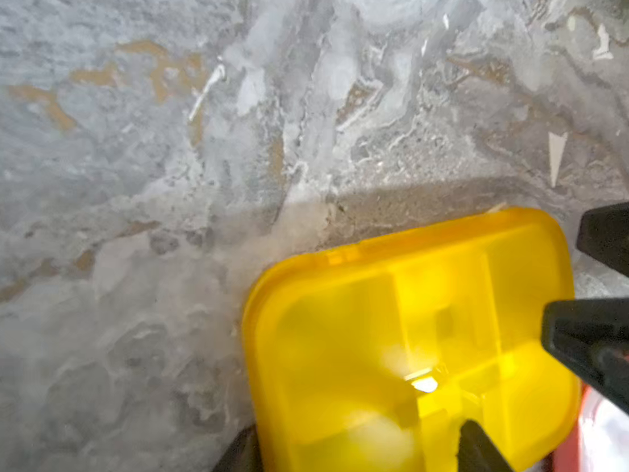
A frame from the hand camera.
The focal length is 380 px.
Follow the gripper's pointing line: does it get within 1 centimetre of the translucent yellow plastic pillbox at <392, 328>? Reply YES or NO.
NO
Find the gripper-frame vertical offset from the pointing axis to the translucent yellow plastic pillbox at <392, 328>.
0.027 m up
